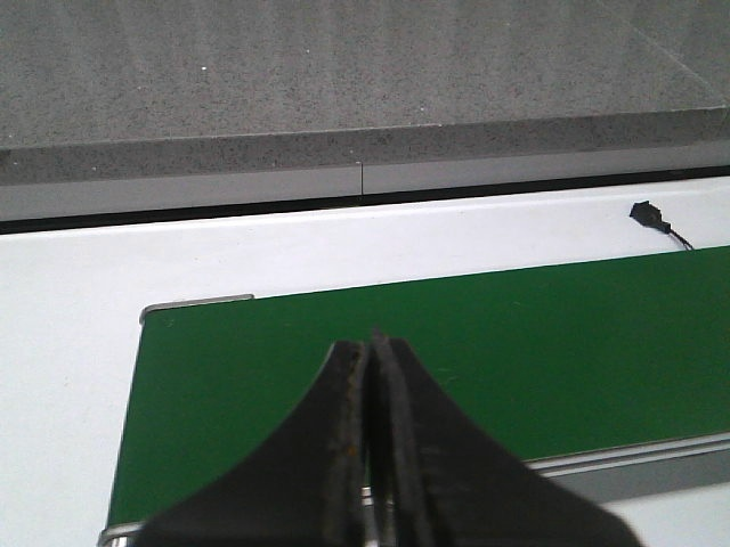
Q1. What's the camera's distance to pixel (378, 88) (millimeters)? Leave out the unit.
A1. 600

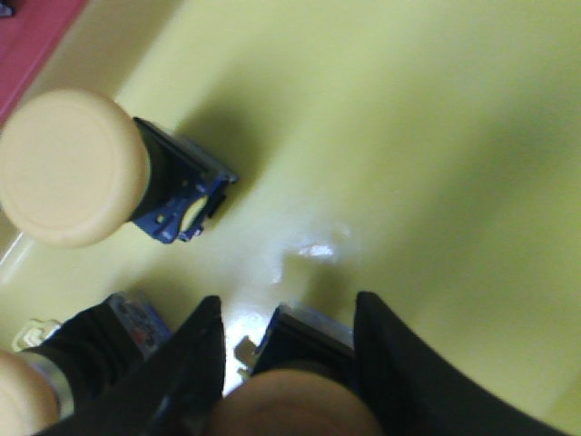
Q2. What's the camera's distance to pixel (571, 133) (millimeters)? Leave out the unit.
A2. 156

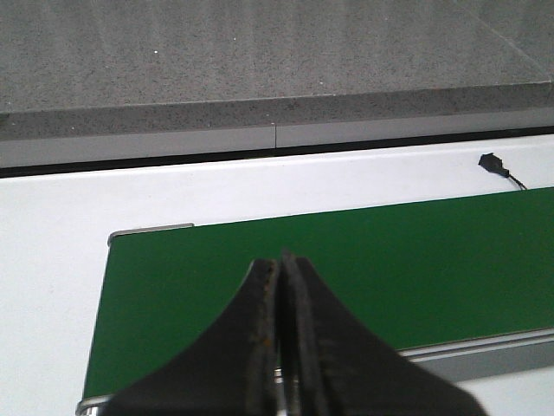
Q3. What's the camera's distance to pixel (462, 324) (millimeters)? Leave out the unit.
A3. 334

